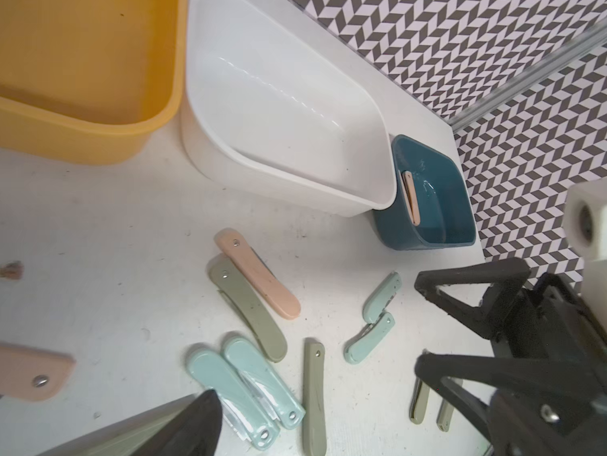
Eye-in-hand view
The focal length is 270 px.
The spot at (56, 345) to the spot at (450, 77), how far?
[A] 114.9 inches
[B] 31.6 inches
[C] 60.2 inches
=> B
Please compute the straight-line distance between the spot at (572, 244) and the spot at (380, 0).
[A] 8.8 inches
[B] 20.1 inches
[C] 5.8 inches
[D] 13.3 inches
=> B
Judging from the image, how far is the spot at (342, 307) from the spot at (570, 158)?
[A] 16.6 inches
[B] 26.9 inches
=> B
